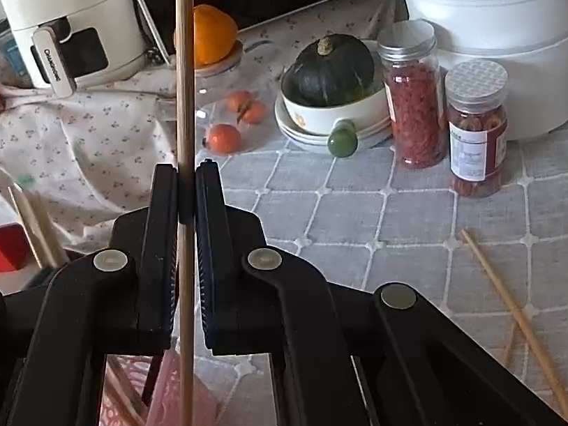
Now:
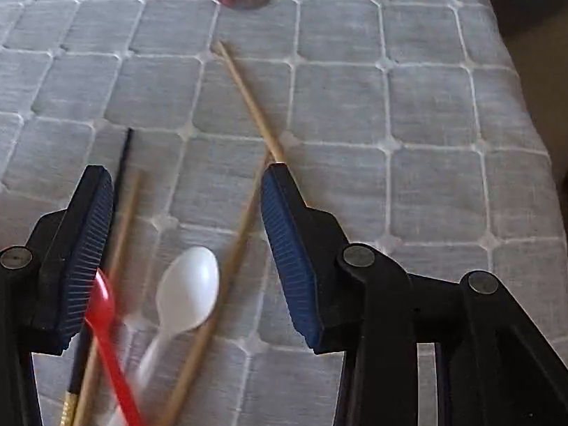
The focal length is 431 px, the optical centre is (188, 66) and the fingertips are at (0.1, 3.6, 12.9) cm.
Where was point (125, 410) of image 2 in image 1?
out of view
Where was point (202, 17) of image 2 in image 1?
[443, 207]
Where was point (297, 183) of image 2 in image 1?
[539, 346]
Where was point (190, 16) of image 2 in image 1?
[431, 207]
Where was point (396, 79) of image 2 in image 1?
out of view
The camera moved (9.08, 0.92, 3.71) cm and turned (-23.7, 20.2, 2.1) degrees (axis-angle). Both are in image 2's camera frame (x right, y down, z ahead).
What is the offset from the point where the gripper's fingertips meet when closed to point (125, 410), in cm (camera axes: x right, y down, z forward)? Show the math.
Match in image 1: out of view, so can't triangulate
Depth ≈ 18.8 cm
Right of the camera ≈ -3.6 cm
Down from the camera ≈ 19.8 cm
Offset = (right, down, depth) - fingertips = (-3.6, 19.8, 18.8) - (0.1, 3.6, 12.9) = (-3.7, 16.2, 5.9) cm
Between the fingers? no
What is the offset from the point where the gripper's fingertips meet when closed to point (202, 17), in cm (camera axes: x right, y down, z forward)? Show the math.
Match in image 1: (443, 207)
Lens distortion: too large to triangulate
Depth ≈ 38.0 cm
Right of the camera = (x - centre x) * depth / focal length = (202 - 188) * 38.0 / 431 = 1.2 cm
Down from the camera = (y - centre y) * depth / focal length = (17 - 66) * 38.0 / 431 = -4.3 cm
Offset = (right, down, depth) - fingertips = (1.2, -4.3, 38.0) - (0.1, 3.6, 12.9) = (1.1, -7.9, 25.1) cm
Between the fingers? no
